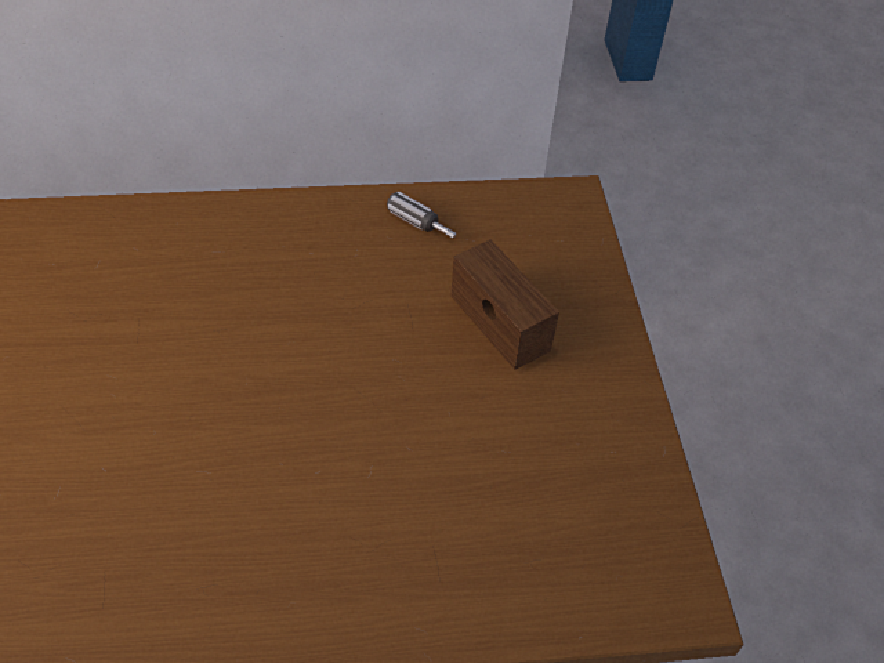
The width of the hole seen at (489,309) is 24 mm.
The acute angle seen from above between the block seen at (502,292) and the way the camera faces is 36°.
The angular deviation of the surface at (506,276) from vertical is 90°.
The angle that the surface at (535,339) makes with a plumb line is 0°.
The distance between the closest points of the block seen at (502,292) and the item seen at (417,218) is 64 mm.
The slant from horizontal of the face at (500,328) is 90°.
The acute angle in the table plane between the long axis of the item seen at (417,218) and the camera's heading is 56°.
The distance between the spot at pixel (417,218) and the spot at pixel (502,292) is 180 mm.
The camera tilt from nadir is 39°.
